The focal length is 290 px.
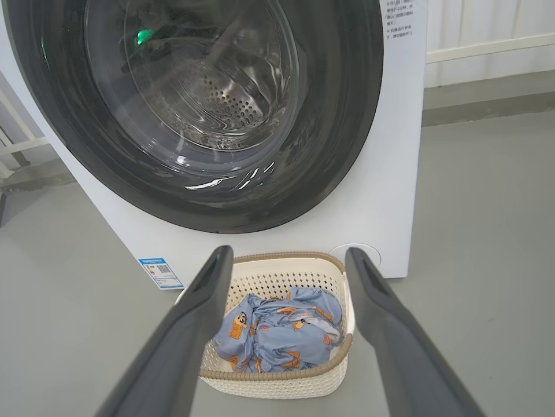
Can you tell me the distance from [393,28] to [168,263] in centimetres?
56.7

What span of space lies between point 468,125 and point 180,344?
1.236 m

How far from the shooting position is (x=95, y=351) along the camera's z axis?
59.7cm

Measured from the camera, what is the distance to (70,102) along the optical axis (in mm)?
393

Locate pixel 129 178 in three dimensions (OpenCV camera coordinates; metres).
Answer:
(-0.234, -0.047, 0.449)

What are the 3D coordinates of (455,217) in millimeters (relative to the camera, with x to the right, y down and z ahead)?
(424, 22, 673)

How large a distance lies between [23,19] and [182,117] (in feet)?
0.708

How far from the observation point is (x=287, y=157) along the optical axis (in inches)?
15.90

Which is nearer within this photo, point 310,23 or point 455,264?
point 310,23

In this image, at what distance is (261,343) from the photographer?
45.0cm

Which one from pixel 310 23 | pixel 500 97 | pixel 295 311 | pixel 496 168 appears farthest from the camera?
pixel 500 97

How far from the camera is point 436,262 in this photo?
1.921 feet

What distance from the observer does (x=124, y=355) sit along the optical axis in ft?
1.890

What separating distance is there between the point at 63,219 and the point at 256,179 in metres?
1.063

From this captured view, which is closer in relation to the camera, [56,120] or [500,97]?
[56,120]

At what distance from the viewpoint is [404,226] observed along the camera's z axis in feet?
1.545

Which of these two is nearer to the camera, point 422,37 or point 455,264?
point 422,37

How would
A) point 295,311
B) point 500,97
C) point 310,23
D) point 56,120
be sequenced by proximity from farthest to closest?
point 500,97
point 295,311
point 56,120
point 310,23

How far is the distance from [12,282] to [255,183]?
0.935 meters

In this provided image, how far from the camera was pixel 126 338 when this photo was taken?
0.606 metres

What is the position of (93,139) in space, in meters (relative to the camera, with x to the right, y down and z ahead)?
(-0.274, -0.102, 0.420)

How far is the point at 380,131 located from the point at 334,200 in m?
0.129

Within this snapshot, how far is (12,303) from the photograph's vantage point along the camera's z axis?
0.778m
